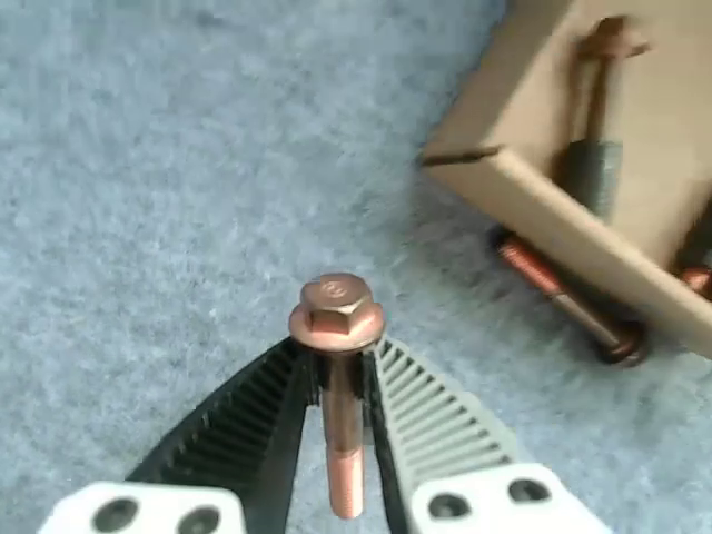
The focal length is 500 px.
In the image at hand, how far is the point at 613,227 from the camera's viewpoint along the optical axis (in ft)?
0.636

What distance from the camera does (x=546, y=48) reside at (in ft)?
0.404

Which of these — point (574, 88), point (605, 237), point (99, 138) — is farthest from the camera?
point (574, 88)

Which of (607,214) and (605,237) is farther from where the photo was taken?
(607,214)

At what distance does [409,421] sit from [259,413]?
0.030 metres

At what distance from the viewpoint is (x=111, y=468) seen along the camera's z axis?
174 mm

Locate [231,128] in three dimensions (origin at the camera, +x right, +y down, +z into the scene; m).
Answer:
(-0.040, -0.045, 0.163)

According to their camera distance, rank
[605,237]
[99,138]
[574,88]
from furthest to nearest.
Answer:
[574,88] → [99,138] → [605,237]

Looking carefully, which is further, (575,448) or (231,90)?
(575,448)

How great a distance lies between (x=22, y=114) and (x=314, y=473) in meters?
0.154

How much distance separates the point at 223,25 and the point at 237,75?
15mm

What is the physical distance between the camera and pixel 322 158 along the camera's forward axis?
6.70 inches

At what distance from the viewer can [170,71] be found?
157 mm

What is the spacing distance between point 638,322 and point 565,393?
4.0 centimetres

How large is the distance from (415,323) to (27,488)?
0.477 feet

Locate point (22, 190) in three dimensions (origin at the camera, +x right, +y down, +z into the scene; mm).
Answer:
(-103, -23, 155)

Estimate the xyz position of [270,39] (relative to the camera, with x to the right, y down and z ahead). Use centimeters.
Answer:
(-2.7, -7.2, 16.0)

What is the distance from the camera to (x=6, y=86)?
0.150m

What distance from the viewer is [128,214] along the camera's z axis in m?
0.162

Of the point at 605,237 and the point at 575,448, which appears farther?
the point at 575,448

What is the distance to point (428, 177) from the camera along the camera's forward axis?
17.8 centimetres

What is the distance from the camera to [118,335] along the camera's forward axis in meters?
0.168

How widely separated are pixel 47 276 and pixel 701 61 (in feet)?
0.796
